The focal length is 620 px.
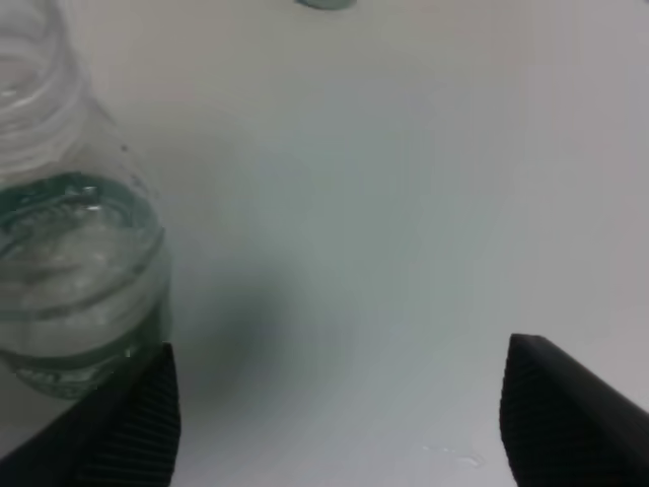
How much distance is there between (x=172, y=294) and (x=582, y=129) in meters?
0.269

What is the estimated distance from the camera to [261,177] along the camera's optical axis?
31.5 cm

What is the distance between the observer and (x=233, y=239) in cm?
29.5

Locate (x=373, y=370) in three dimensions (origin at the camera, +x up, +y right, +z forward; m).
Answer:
(-0.058, 0.022, 0.283)

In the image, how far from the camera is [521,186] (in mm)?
354

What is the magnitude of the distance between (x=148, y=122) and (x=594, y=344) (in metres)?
0.253

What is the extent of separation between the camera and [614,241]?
0.351m

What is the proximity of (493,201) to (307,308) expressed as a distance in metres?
0.127

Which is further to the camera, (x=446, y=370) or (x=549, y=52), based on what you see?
(x=549, y=52)

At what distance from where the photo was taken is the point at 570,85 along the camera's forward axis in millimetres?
402

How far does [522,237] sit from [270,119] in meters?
0.151

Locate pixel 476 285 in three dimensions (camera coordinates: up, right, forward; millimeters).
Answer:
(-21, 77, 317)

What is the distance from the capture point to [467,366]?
29.5 centimetres

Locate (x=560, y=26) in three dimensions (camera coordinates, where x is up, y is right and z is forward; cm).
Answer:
(14.8, 16.0, 42.6)

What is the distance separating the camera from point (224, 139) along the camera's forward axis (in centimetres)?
31.9

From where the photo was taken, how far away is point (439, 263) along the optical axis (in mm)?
318

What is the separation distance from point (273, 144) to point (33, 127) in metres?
0.115

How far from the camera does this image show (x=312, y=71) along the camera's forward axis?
0.355 meters
